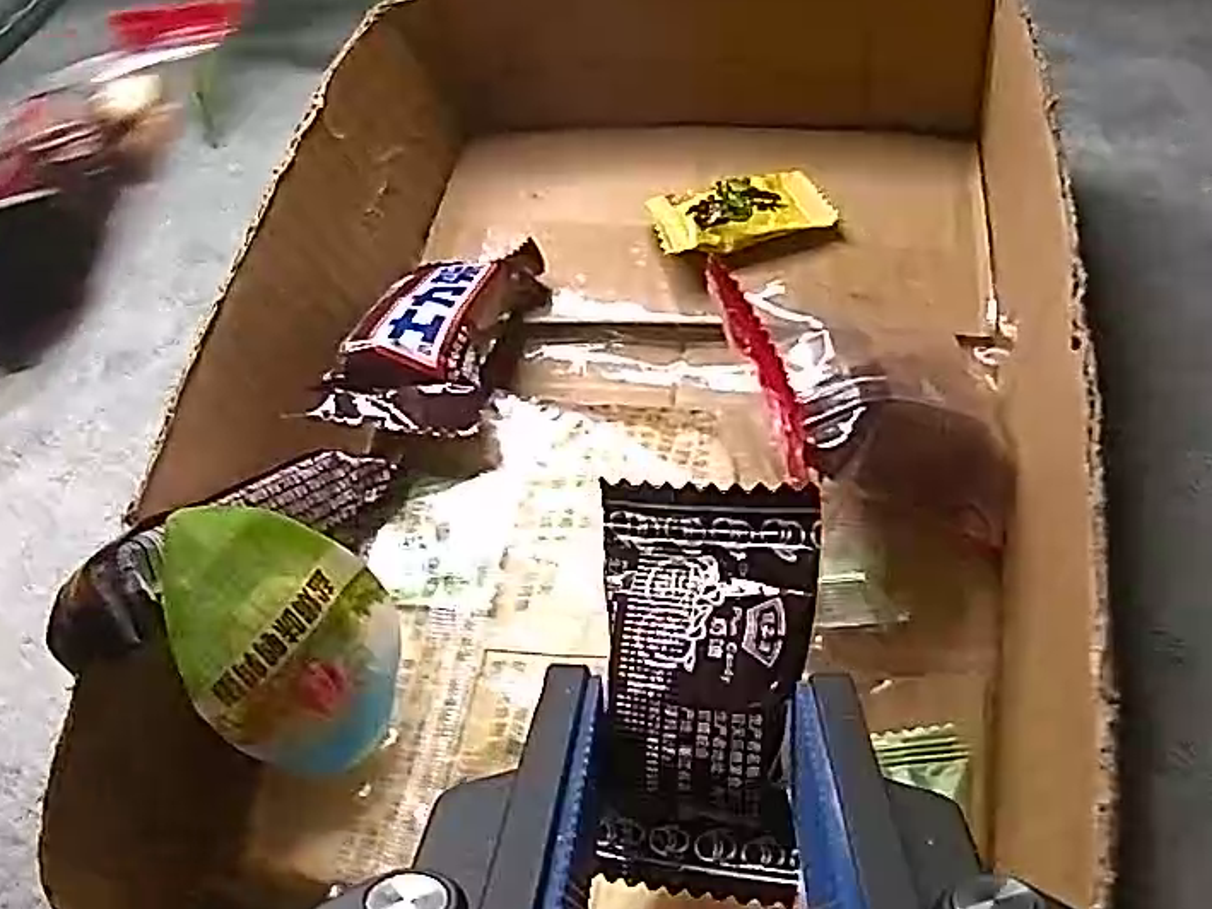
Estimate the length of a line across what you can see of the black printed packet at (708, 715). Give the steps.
Real size ≈ 5.0 cm
Endpoints: (706, 895), (712, 488)
Size in pixels = sqrt((712 - 706)^2 + (895 - 488)^2) = 407 px
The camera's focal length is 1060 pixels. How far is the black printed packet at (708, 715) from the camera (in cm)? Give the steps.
Distance from the camera = focal length * real size / size in pixels = 1060 * 5.0 / 407 = 13.0 cm
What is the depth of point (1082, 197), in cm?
28.1
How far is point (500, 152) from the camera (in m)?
0.307
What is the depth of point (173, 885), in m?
0.173
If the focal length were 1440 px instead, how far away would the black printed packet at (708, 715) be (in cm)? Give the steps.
Distance from the camera = focal length * real size / size in pixels = 1440 * 5.0 / 407 = 17.7 cm
